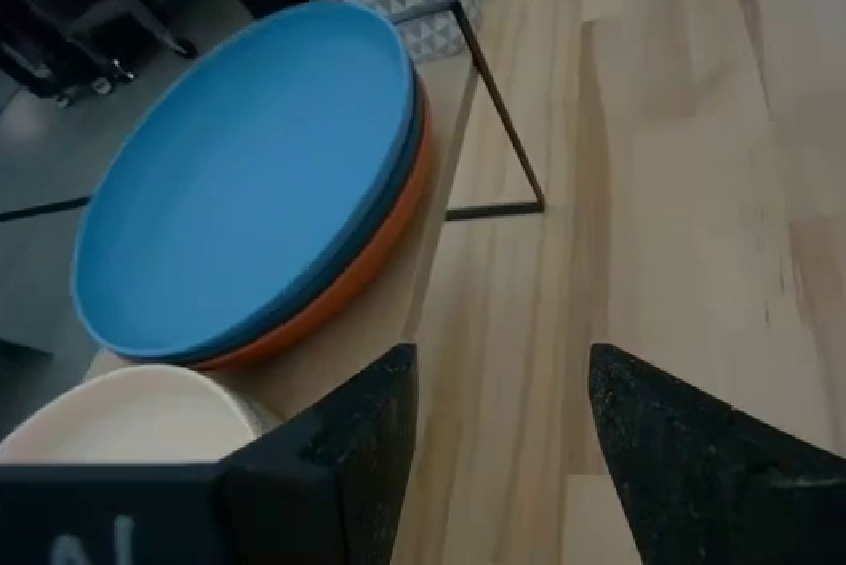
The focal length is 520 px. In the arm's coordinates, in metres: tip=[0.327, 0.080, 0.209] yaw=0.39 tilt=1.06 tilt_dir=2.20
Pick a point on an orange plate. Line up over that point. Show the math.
Orange plate: pixel (370, 266)
Going straight down, the gripper lands at: (649, 549)
Gap right in the picture ≈ -0.067 m
Gap up in the picture ≈ 0.077 m
Picture right, in the arm's axes = (cos(yaw), sin(yaw)) = (cos(0.39), sin(0.39)) = (0.925, 0.380)
Picture up, in the arm's axes = (-sin(yaw), cos(yaw)) = (-0.380, 0.925)
Move = gap right * picture right + gap up * picture up = -0.067 * (0.925, 0.380) + 0.077 * (-0.380, 0.925) = (-0.091, 0.046) m
New position = tip + move = (0.327, 0.080) + (-0.091, 0.046) = (0.236, 0.126) m
Length of the move = sqrt((-0.091)^2 + 0.046^2) = 0.102 m
Lined up to begin with (within 0.02 m)? 0.102 >= 0.02, so no
